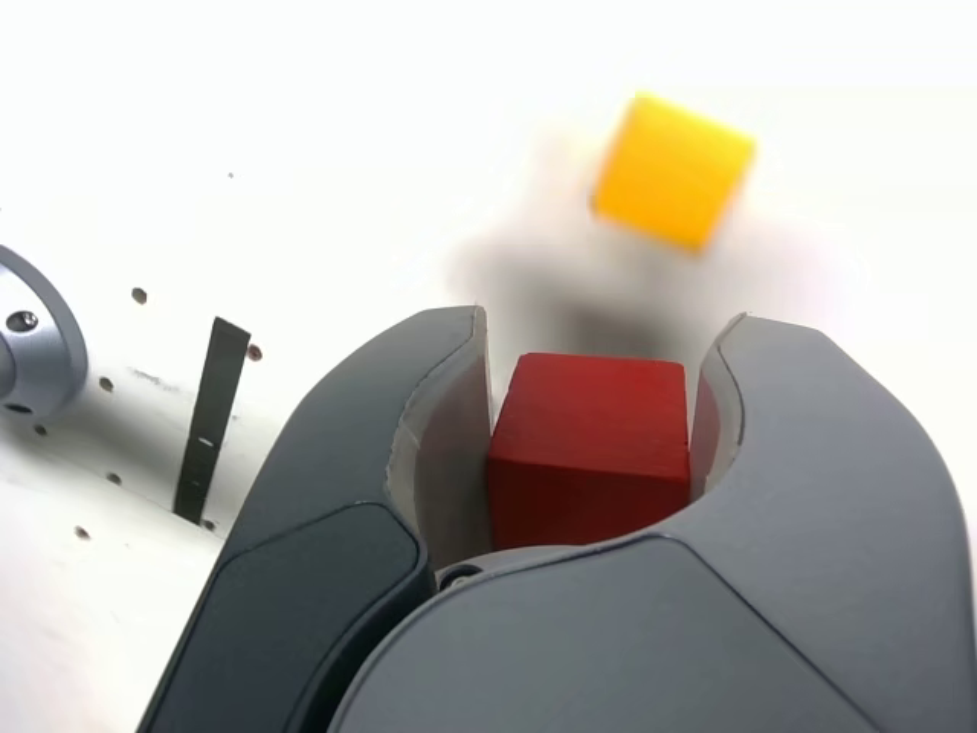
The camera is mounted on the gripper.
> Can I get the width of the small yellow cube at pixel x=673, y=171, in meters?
about 0.041 meters
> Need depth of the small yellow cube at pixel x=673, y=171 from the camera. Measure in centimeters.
about 19.1 centimeters
